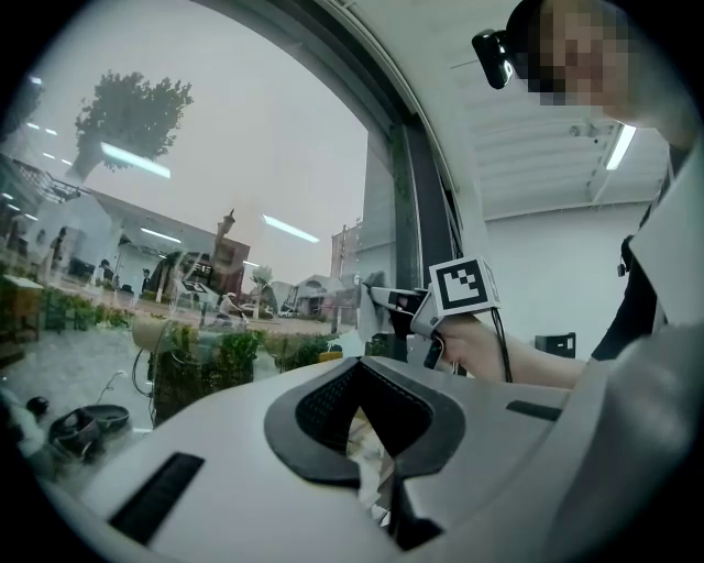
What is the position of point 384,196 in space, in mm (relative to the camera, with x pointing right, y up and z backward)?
(150, 396, -748)

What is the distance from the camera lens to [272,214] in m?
0.402

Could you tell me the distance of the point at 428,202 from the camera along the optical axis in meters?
0.661

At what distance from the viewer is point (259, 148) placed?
36.7cm

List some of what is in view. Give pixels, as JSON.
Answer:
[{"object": "glass", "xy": [166, 187]}]

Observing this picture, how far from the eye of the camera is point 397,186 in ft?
2.525

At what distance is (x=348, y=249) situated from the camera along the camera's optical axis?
22.45 inches

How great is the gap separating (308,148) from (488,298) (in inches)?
26.10

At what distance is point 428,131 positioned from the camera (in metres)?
0.610

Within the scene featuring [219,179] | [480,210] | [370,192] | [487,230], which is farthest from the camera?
[487,230]

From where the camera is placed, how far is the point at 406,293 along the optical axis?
8.99 inches

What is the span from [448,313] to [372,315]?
0.136m

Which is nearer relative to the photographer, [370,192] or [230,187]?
[230,187]

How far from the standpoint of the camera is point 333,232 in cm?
54.0

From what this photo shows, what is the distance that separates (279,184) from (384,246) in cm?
45.8

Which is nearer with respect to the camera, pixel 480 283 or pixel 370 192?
pixel 480 283

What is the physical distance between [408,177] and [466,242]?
97.7cm

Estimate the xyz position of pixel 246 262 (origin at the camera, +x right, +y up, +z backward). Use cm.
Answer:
(-24.8, 3.7, -34.8)
